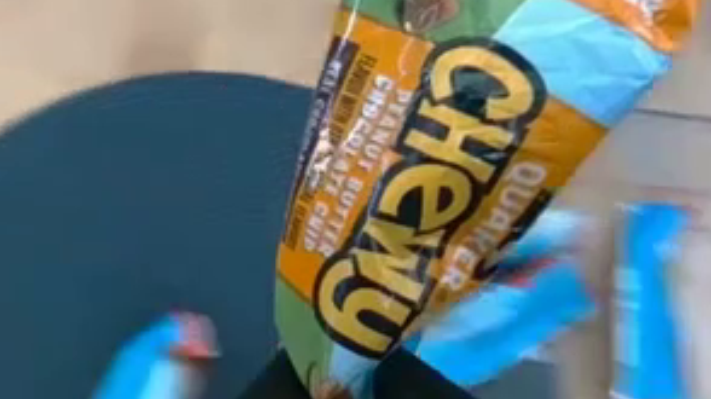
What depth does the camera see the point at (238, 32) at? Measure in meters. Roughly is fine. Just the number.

0.50

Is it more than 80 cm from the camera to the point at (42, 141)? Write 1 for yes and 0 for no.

0

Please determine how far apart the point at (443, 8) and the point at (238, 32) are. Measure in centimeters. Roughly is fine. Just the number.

43

